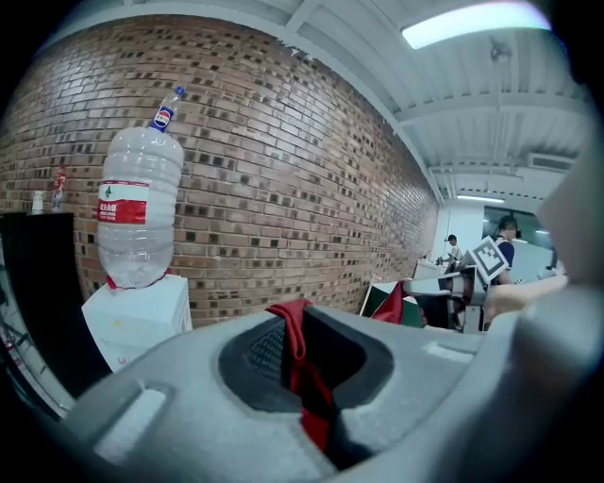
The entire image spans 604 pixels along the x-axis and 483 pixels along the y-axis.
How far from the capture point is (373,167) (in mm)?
1162

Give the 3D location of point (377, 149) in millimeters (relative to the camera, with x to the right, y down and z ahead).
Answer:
(745, -864, 1172)

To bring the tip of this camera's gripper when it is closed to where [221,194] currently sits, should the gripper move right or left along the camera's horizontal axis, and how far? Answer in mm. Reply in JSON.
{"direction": "left", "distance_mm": 385}

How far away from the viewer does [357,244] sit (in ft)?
3.92

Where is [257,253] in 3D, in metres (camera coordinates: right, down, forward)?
(-0.241, 0.085, 0.747)

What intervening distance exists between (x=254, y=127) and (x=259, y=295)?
932 millimetres

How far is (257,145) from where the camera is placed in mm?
640

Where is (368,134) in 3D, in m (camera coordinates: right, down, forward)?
(0.610, -0.946, 1.070)

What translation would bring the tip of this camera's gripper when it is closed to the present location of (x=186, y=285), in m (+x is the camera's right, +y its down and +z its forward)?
(-0.472, 0.140, 0.355)

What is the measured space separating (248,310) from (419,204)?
9.471ft

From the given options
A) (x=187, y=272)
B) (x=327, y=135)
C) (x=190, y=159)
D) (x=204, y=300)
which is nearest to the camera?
(x=190, y=159)

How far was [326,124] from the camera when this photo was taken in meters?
0.83

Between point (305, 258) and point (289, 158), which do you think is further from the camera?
point (305, 258)

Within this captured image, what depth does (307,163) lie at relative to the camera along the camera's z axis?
80.9cm

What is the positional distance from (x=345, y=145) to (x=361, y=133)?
290 millimetres

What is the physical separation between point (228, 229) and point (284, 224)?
0.989ft

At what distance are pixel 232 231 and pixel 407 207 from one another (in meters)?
2.15

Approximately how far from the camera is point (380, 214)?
133.5 centimetres

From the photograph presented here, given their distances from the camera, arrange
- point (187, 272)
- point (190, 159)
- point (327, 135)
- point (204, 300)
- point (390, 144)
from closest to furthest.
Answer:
1. point (190, 159)
2. point (187, 272)
3. point (204, 300)
4. point (327, 135)
5. point (390, 144)

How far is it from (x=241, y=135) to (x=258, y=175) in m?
0.23

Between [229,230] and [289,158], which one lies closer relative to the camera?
[229,230]

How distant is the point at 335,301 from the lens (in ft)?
3.88

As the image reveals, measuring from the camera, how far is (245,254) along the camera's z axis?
71.4 centimetres

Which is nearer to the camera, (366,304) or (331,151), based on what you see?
(331,151)

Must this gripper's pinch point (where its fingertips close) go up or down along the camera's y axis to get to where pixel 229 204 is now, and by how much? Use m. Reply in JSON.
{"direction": "up", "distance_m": 0.213}

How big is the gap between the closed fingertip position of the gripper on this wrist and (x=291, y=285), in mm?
834

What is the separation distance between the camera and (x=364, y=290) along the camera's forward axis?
1422mm
